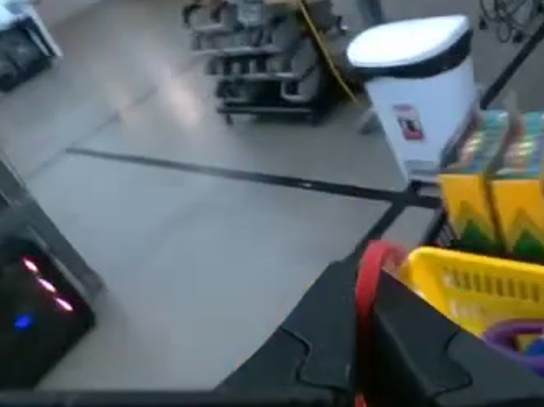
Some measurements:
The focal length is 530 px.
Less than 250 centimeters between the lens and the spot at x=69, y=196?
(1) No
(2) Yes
1
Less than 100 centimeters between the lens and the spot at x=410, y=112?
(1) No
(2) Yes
1
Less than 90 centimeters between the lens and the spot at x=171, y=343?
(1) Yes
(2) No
2
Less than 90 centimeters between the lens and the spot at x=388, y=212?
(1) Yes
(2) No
2
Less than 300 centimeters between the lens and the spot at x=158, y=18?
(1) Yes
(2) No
2
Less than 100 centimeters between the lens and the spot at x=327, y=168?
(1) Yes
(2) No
2
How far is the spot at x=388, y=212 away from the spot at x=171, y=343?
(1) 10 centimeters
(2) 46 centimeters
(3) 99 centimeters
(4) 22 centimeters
3
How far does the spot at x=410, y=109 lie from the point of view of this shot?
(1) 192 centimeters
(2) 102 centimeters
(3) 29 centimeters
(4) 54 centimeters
1
